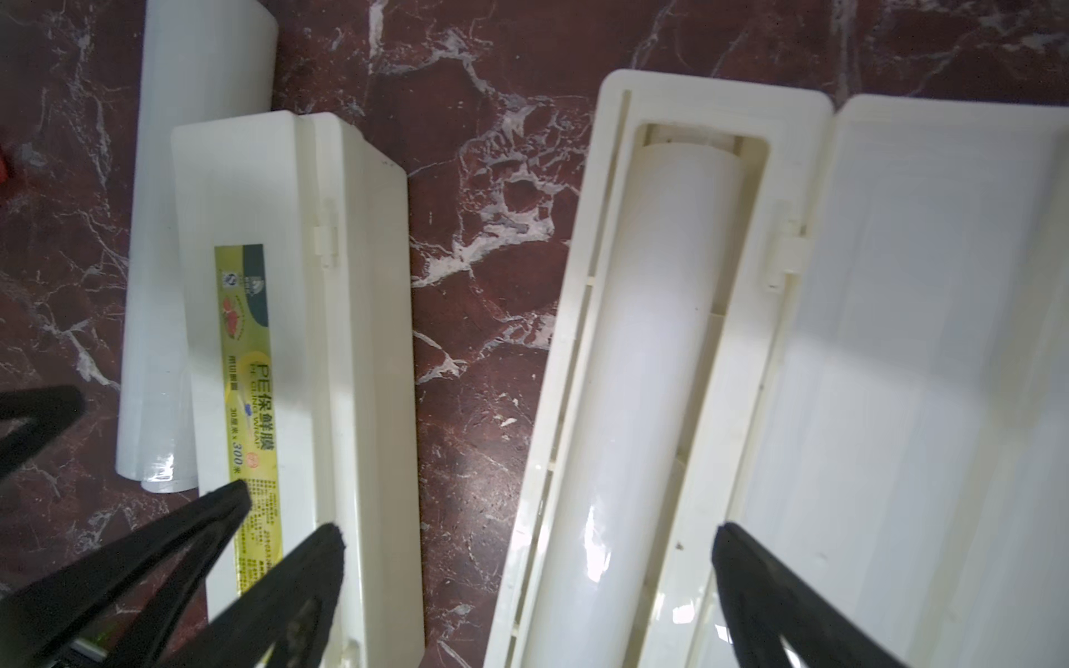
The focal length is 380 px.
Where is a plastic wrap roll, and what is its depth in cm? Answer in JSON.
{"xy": [685, 179], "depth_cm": 16.4}
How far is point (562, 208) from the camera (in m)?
0.25
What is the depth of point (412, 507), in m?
0.27
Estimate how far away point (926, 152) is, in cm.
13.8
